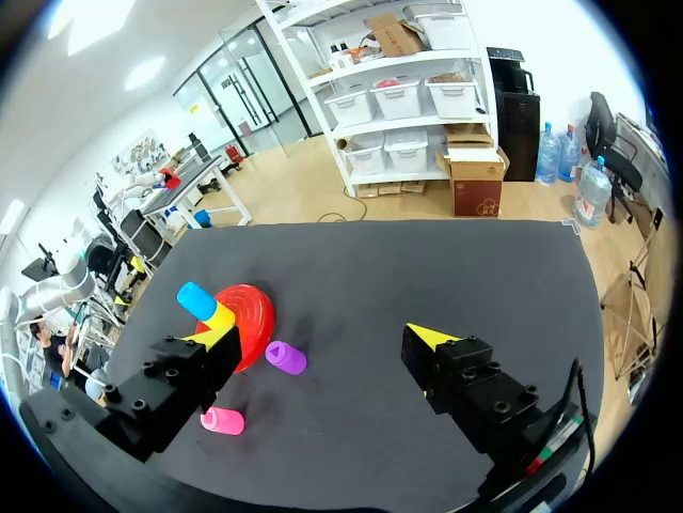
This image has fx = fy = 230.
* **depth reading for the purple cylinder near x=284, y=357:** 0.25 m
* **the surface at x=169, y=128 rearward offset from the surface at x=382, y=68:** 2.02 m
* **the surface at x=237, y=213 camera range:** 2.50 m
